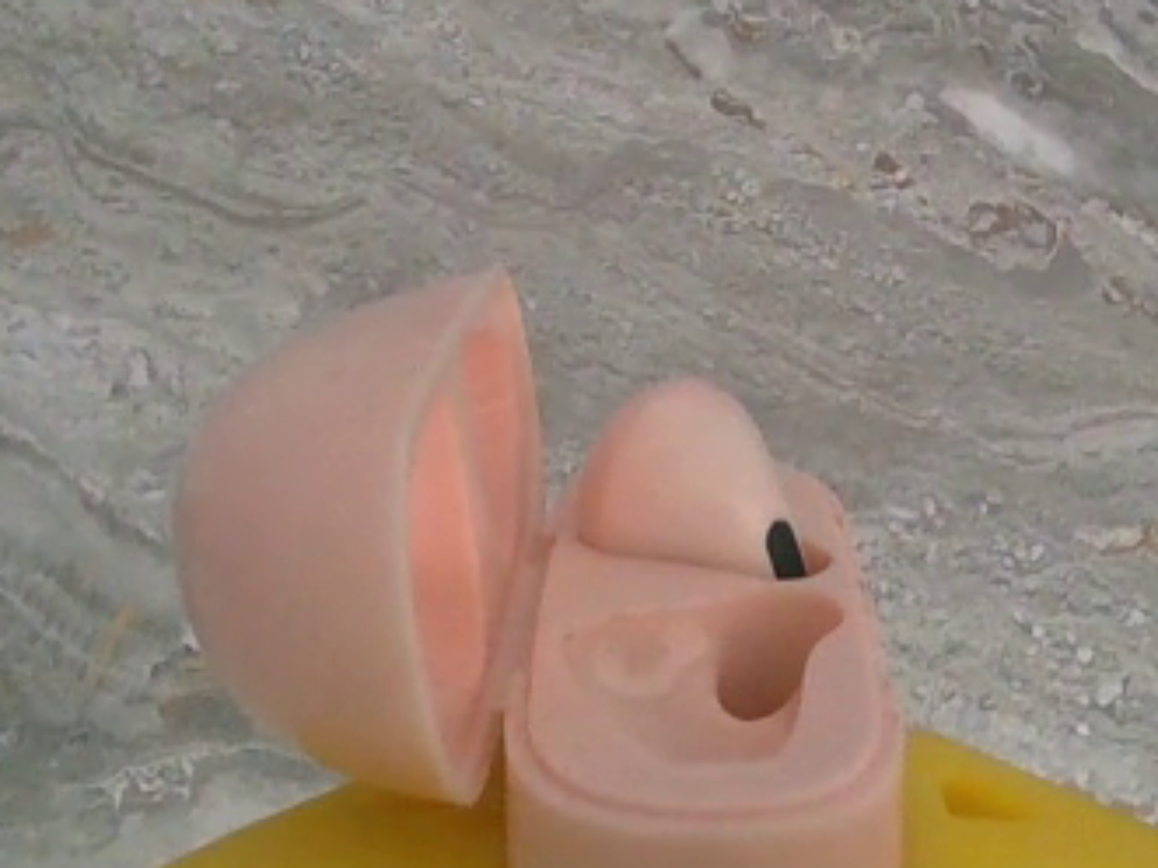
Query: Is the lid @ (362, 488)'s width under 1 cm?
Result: No.
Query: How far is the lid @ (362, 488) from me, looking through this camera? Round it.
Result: It's 7 cm away.
